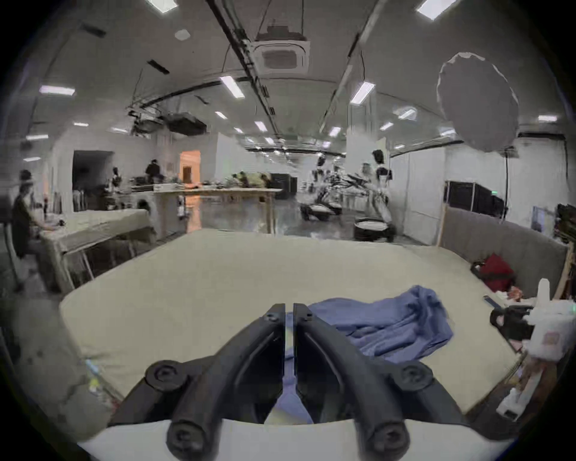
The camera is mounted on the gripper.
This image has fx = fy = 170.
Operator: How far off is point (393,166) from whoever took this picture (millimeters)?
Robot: 3364 mm.
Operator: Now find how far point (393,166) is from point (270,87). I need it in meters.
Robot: The distance is about 5.455 m.
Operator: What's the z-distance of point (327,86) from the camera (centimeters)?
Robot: 472.6 cm.
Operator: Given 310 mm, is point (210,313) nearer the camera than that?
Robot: no
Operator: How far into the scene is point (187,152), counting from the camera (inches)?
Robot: About 241.5 in from the camera.
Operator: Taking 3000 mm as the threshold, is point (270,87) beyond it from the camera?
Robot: yes
